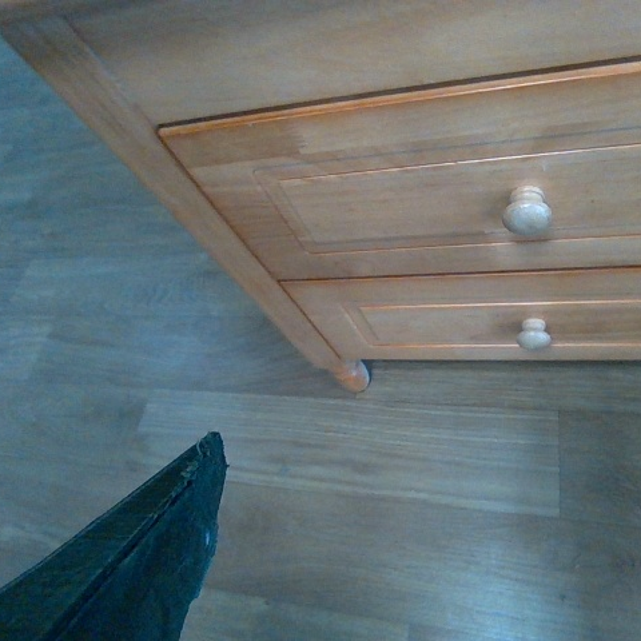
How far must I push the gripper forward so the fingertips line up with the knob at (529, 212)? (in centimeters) Approximately 18.4 centimeters.
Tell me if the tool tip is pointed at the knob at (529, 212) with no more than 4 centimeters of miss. nope
